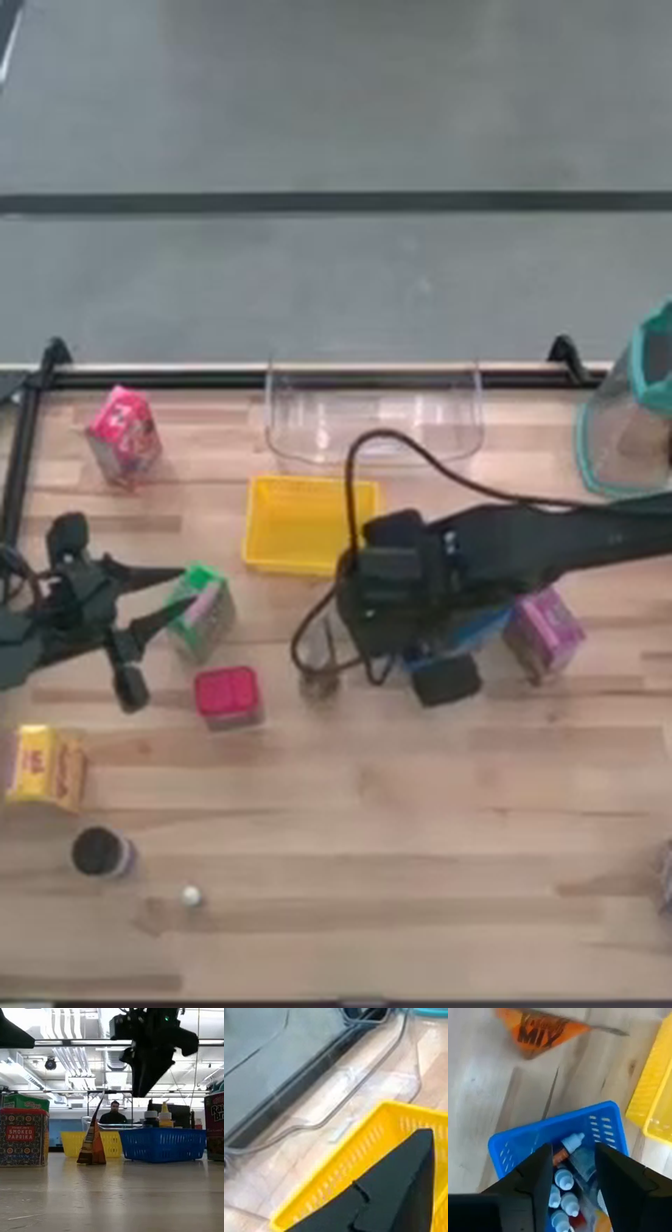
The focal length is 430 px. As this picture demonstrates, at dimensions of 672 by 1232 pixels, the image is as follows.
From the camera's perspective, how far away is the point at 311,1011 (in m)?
0.547

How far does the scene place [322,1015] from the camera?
0.558 m

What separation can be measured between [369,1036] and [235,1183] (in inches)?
11.09

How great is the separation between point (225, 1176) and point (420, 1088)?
0.227 metres

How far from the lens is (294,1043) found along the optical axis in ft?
1.841

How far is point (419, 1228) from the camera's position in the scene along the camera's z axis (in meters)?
0.086

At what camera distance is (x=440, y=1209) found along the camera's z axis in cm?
30.8

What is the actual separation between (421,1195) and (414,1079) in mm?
447

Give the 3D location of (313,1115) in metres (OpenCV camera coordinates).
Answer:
(-0.023, -0.006, 0.526)

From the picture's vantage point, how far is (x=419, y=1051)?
1.873 feet

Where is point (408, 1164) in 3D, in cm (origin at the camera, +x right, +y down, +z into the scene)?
(1.4, 0.9, 8.6)

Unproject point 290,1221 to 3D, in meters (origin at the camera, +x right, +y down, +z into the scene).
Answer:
(-0.031, 0.074, 0.343)

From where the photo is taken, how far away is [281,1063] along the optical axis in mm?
564

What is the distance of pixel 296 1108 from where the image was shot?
55.0 cm

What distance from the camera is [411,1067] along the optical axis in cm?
53.6
